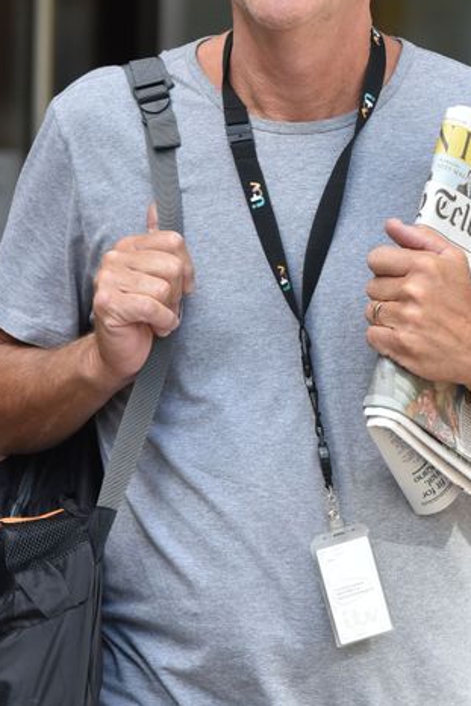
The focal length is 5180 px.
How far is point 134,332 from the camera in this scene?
5.31m

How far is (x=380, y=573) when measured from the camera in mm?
5474

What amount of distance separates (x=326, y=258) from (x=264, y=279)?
0.23ft

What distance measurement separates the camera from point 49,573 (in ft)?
17.7

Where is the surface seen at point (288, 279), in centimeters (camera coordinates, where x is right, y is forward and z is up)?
(6, 549, 8)

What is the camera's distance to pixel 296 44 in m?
5.58

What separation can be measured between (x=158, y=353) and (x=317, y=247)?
20cm

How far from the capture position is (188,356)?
553 cm

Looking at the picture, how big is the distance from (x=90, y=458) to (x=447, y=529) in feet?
1.46

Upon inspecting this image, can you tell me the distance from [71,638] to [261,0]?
72 cm

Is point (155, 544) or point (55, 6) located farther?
point (55, 6)

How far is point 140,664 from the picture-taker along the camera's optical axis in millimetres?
5576

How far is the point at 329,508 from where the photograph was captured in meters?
5.44

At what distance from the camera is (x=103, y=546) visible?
17.9 ft

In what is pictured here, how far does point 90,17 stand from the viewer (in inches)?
480

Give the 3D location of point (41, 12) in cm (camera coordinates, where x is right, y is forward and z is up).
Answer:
(-42, 1132, 74)

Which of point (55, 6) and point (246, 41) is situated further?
point (55, 6)

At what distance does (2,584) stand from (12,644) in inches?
5.1

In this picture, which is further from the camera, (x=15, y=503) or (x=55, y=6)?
(x=55, y=6)

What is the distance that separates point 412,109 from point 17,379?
0.54m

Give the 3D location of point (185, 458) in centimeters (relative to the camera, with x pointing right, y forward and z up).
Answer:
(-5, 552, -11)
